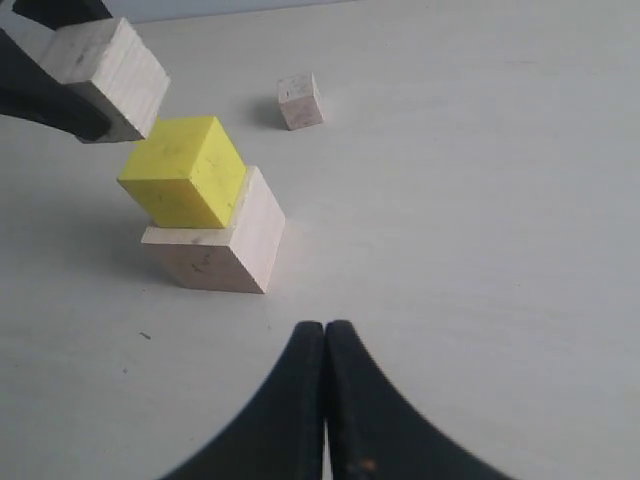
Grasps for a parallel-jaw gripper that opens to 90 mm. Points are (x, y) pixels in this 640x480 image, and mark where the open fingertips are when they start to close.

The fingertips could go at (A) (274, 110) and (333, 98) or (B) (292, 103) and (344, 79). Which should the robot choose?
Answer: A

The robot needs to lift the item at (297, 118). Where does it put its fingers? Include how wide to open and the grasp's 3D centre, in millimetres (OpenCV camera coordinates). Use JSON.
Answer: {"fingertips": [[277, 114], [330, 101]], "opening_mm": 61, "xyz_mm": [-16, -125, 548]}

